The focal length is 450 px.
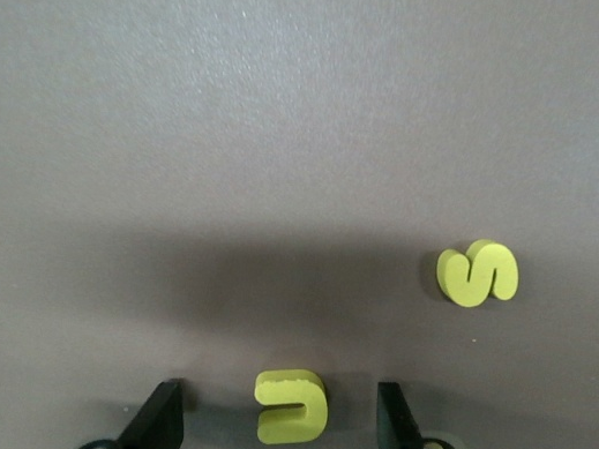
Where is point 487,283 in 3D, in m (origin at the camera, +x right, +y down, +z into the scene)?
(0.062, 0.019, 0.144)

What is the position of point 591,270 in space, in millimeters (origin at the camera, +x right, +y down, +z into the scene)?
(101, 16, 152)

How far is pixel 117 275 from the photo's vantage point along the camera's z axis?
5.80 inches

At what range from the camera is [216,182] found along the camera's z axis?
0.144m

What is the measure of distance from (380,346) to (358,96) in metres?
0.084

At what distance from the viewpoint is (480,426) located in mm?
159

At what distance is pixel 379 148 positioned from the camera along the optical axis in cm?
14.5

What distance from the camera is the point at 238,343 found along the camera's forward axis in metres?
0.152

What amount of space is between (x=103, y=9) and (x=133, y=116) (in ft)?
0.106

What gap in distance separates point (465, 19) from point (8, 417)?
20.1 centimetres

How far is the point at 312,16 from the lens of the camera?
0.139 meters

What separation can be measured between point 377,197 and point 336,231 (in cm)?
1.7

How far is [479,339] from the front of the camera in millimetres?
154

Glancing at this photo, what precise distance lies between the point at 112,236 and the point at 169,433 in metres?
0.066

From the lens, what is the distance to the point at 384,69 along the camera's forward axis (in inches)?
5.56

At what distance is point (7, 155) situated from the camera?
14.1 cm

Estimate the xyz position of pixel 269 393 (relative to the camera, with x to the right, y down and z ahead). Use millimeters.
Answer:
(-10, 56, 147)

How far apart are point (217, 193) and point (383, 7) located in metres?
0.078
